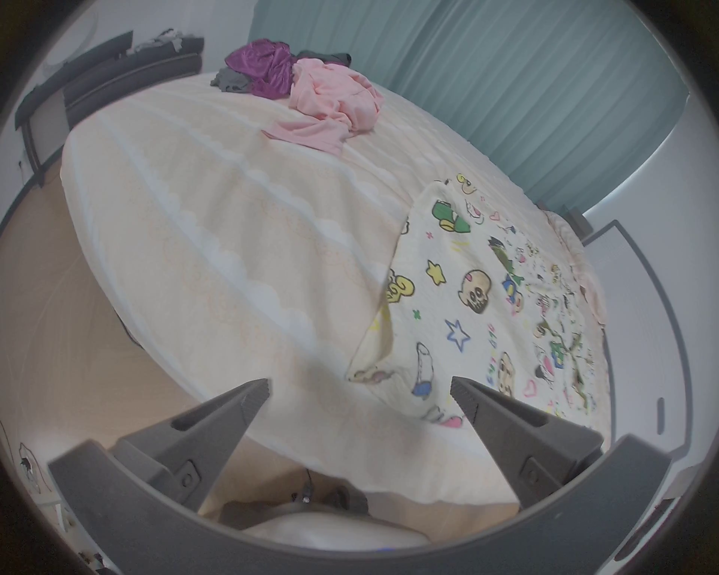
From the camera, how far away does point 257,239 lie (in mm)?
127

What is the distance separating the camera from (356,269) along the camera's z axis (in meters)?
0.145

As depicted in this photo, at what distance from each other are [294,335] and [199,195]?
0.141 metres

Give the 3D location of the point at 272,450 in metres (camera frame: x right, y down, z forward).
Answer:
(-0.056, 0.108, 0.097)

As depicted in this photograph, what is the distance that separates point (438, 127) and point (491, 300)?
89.8 cm

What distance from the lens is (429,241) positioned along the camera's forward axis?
0.169 meters

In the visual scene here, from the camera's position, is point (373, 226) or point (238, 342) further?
point (373, 226)

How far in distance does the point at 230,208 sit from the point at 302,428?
6.43 inches

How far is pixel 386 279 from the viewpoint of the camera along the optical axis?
5.94 inches

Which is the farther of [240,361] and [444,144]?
[444,144]

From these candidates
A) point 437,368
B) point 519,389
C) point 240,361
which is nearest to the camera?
point 240,361

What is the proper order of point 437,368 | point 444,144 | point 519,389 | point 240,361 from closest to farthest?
point 240,361
point 437,368
point 519,389
point 444,144

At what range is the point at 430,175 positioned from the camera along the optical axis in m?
0.292

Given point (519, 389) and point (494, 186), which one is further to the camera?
point (494, 186)

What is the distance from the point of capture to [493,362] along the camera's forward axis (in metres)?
0.141

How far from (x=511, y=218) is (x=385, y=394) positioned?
1.767 feet

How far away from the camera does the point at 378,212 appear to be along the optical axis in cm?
18.6

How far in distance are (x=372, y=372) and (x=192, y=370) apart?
111 mm

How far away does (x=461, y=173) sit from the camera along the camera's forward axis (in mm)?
394

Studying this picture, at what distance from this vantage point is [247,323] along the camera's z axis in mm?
104

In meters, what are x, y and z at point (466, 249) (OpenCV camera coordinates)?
(0.110, -0.039, 0.180)

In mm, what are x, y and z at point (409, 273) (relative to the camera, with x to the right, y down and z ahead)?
(39, -10, 144)

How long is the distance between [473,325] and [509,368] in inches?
2.69
